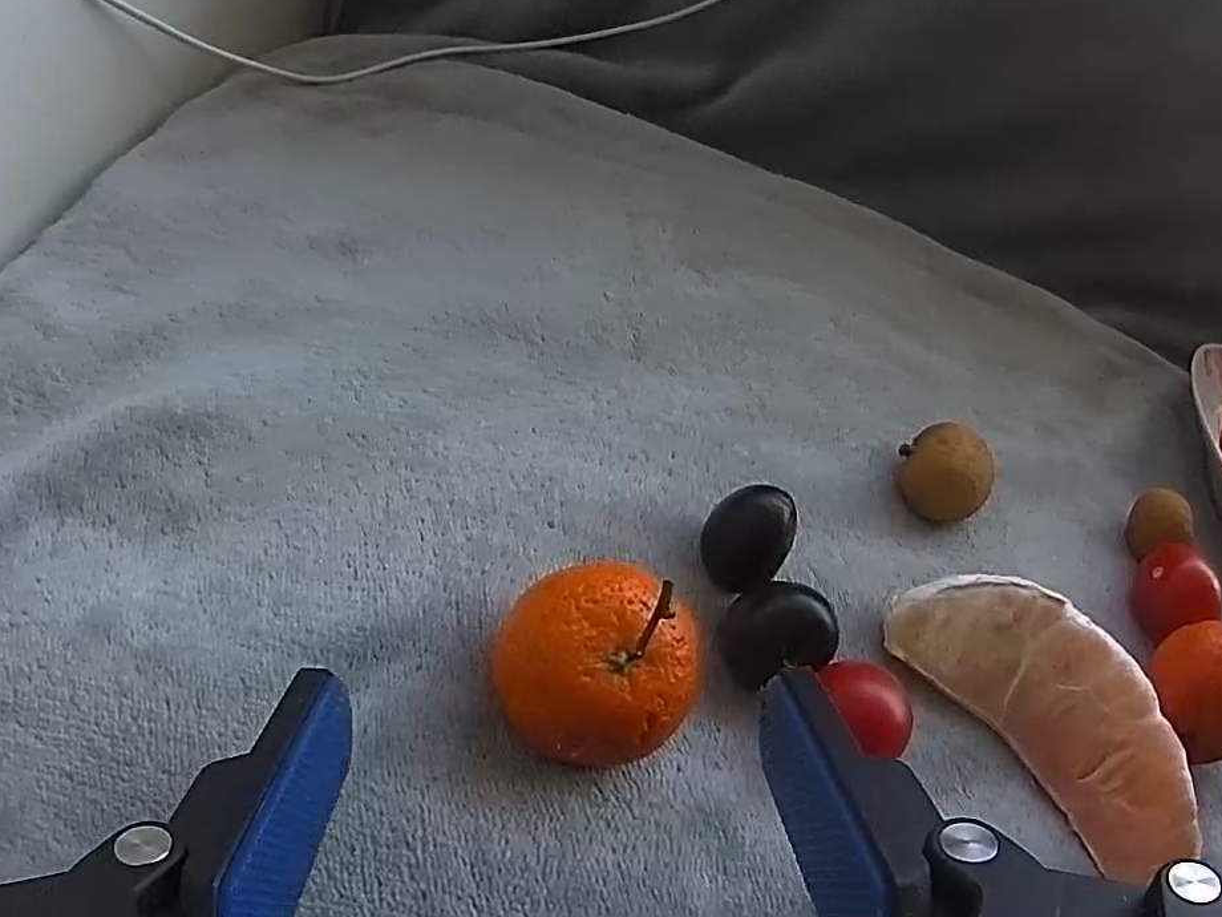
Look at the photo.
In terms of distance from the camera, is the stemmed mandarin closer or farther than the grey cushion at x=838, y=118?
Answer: closer
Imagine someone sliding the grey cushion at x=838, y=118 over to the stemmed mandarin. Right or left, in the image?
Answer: left
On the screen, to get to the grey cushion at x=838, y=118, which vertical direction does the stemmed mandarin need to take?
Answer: up
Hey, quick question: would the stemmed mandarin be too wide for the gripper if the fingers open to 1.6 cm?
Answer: yes
